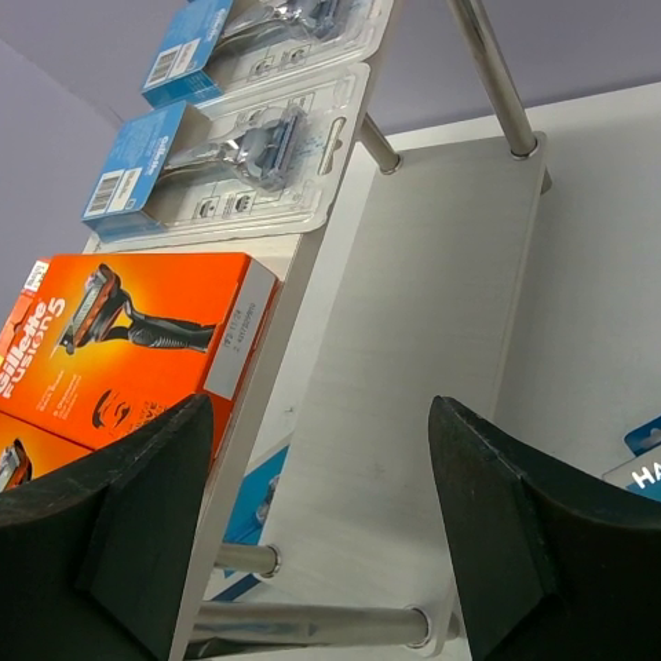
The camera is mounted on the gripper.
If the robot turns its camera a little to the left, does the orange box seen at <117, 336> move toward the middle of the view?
yes
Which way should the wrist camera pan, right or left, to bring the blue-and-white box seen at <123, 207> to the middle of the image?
left
